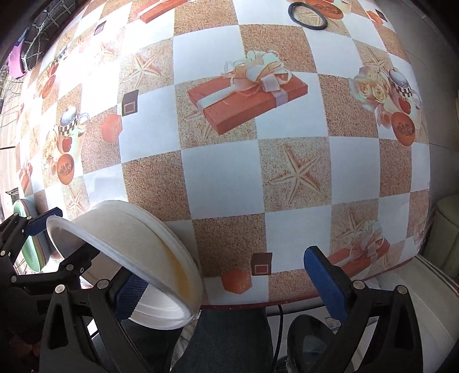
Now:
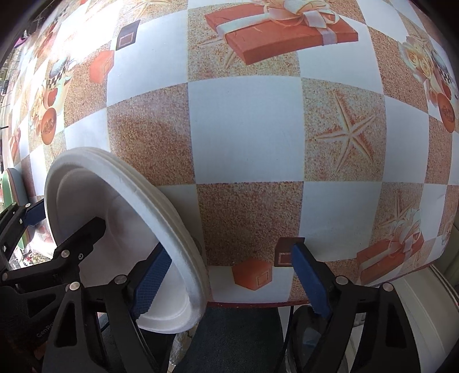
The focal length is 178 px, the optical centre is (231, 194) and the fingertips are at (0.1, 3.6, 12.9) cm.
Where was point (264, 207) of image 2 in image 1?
[239, 232]
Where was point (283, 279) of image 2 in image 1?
[261, 285]
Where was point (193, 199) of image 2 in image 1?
[190, 229]
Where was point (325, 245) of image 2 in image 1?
[291, 257]
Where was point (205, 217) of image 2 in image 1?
[199, 241]
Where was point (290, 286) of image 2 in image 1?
[267, 290]
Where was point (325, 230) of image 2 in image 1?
[288, 246]
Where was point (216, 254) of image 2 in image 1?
[208, 268]
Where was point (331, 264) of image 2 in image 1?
[297, 271]
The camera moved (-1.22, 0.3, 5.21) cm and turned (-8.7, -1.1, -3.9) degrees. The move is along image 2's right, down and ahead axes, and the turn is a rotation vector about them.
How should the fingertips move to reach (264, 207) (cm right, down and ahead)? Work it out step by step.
Match in image 1: (239, 232)
Lens distortion: small
Without the rotation = (239, 232) rotated by (8.7, 1.1, 3.9) degrees = (241, 205)
Disparity in x = 241 − 264 = -23 px
Pixels from centre = 241 − 231 = 10 px
Depth = (focal length × move right − pixels from centre × move ahead) ÷ disparity = (178 × (-1.22) − 10 × 5.21) ÷ (-23) = (-217.16 − 52.1) ÷ (-23) = -269.26 ÷ (-23) = 11.7 cm
Right of the camera = (x − centre x) × depth ÷ focal length = (264 − 231) × 11.7 ÷ 178 = 2.2 cm
Down from the camera = (y − centre y) × depth ÷ focal length = (207 − 194) × 11.7 ÷ 178 = 0.9 cm
Offset = (right, down, depth) − fingertips = (2.2, 0.9, 11.7) − (0.1, 3.6, 12.9) = (2.1, -2.7, -1.2) cm
If I closed now, would that point be between the fingertips? no
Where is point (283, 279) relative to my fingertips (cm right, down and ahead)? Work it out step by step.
Match in image 1: (261, 285)
Lens distortion: too large to triangulate
Depth by eye ≈ 12.9 cm
Right of the camera ≈ 4.2 cm
Down from the camera ≈ 7.0 cm
Offset = (right, down, depth) − fingertips = (4.2, 7.0, 12.9) − (0.1, 3.6, 12.9) = (4.1, 3.4, 0.0) cm
If I closed now, would that point be between the fingertips? no
